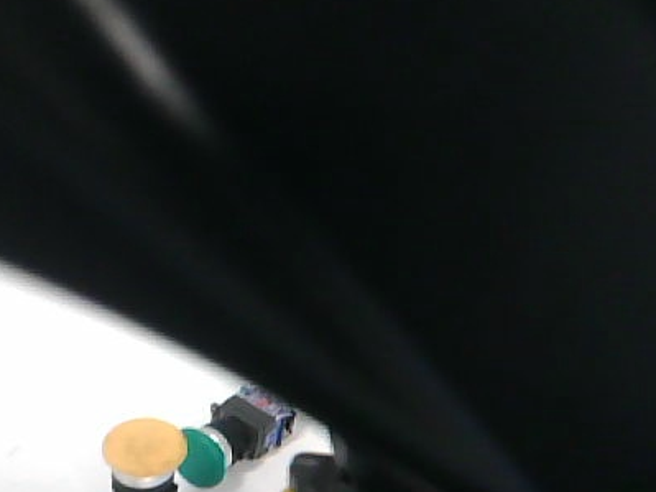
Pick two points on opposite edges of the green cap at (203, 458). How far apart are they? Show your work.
Real size: about 3.2 cm
Endpoints: (201, 486), (206, 434)
Size in pixels = sqrt((206 - 201)^2 + (486 - 434)^2) = 52 px
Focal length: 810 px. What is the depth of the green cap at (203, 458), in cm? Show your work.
Depth = focal length * real size / size in pixels = 810 * 3.2 / 52 = 49.8 cm
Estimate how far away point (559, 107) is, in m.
0.046
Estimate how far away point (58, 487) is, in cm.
45.4
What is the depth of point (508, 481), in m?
0.061
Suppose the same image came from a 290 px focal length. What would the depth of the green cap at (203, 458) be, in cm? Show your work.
Depth = focal length * real size / size in pixels = 290 * 3.2 / 52 = 17.8 cm
